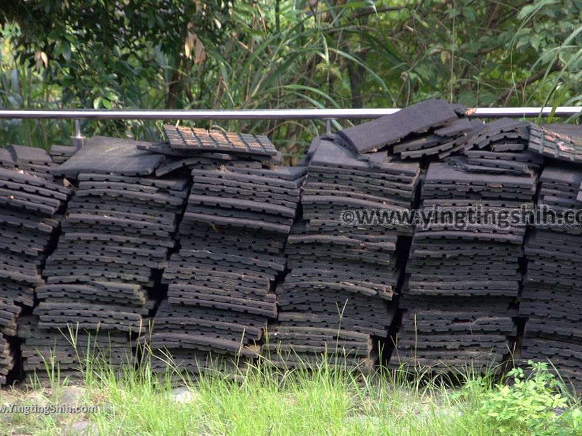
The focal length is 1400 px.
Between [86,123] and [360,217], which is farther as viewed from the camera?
[86,123]

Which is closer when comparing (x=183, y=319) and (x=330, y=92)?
(x=183, y=319)

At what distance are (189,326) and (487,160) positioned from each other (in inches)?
78.2

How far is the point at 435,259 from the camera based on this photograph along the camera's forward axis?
309 inches

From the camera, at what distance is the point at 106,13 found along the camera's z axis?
11.4 meters

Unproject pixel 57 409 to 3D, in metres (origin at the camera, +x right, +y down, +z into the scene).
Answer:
(-1.27, 1.04, 7.58)

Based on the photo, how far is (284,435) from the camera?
6.75 m

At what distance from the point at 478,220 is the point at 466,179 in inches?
9.8

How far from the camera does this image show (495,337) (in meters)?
7.83

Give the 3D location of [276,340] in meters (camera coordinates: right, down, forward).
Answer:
(-0.08, 0.72, 8.23)

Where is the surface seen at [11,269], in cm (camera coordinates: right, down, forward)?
(-168, 31, 838)

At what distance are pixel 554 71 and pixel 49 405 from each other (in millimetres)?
7313

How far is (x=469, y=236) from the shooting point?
760 centimetres

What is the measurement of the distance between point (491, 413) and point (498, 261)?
1486mm

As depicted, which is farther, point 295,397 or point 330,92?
point 330,92

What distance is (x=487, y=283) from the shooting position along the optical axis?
770cm

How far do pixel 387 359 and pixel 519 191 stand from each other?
1.40m

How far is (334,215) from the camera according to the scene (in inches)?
315

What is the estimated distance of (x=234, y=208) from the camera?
811 centimetres

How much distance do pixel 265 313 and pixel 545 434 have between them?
7.63ft

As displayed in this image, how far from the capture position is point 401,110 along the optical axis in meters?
8.66
